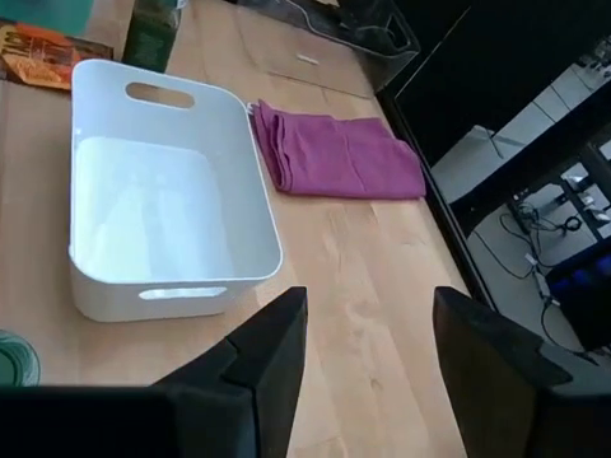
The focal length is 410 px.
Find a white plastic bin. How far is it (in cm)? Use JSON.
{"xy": [173, 246], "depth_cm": 35.7}
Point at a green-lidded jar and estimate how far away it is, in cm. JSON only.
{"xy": [154, 33], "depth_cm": 39.7}
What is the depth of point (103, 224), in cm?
33.5
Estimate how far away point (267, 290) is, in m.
0.385
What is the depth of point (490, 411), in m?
0.075
